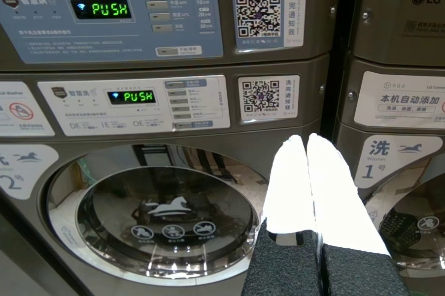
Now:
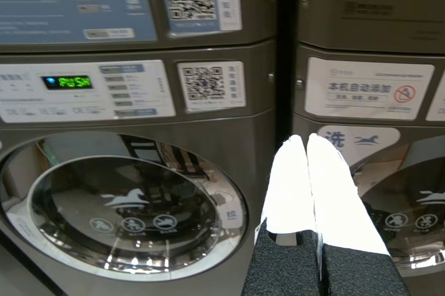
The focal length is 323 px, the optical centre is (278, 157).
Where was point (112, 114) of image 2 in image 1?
[170, 127]
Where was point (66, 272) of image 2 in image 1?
[103, 279]
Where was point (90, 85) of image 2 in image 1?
[153, 99]
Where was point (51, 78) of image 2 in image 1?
[116, 94]
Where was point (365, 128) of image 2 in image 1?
[410, 137]
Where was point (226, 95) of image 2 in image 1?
[280, 107]
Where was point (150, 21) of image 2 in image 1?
[218, 39]
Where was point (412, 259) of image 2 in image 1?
[441, 259]
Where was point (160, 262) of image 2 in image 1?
[199, 267]
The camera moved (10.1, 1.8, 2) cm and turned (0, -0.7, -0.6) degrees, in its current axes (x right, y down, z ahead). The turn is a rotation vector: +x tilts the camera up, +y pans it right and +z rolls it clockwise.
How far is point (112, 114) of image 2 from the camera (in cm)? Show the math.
Match in image 1: (170, 127)
Lens distortion: small
Corrected for the turn = (170, 127) rotated by (0, 0.7, 0.6) degrees = (175, 126)
Shift in x = 175 − 112 = 63 px
Pixels from centre = 175 − 278 = -103 px
Depth = (focal length × move right − pixels from centre × move ahead) / shift = (323 × 10.1 − (-103) × 2) / 63 = (3262.3 − (-206)) / 63 = 3468.3 / 63 = 55.1 cm
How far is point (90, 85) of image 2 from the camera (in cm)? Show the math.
Match in image 1: (153, 99)
Lens distortion: small
Corrected for the turn = (153, 99) rotated by (0, 0.7, 0.6) degrees = (158, 98)
Shift in x = 158 − 90 = 68 px
Pixels from centre = 158 − 278 = -120 px
Depth = (focal length × move right − pixels from centre × move ahead) / shift = (323 × 10.1 − (-120) × 2) / 68 = (3262.3 − (-240)) / 68 = 3502.3 / 68 = 51.5 cm
